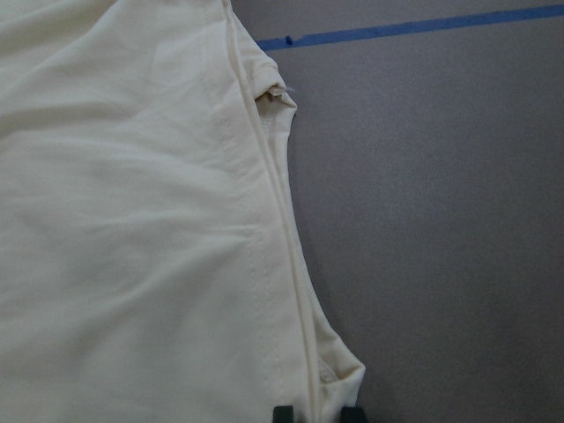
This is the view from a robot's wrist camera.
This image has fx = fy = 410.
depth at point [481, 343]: 171 mm
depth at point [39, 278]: 192 mm
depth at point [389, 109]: 233 mm
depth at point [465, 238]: 194 mm
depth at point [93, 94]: 240 mm
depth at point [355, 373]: 165 mm
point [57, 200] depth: 211 mm
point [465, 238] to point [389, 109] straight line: 85 mm
